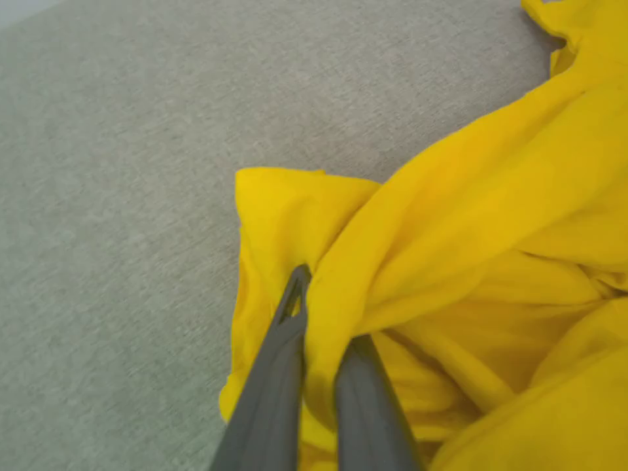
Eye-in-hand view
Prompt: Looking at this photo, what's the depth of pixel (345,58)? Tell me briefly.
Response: Looking through the camera, pixel (345,58) is about 7.3 inches away.

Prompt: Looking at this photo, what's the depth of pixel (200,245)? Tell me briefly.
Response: Looking through the camera, pixel (200,245) is about 5.7 inches away.

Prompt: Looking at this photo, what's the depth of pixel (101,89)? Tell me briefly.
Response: Looking through the camera, pixel (101,89) is about 7.1 inches away.

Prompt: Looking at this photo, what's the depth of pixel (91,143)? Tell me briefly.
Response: Looking through the camera, pixel (91,143) is about 6.5 inches away.

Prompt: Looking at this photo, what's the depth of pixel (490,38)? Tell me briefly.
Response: Looking through the camera, pixel (490,38) is about 7.7 inches away.

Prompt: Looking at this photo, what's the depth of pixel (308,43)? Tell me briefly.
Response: Looking through the camera, pixel (308,43) is about 7.5 inches away.

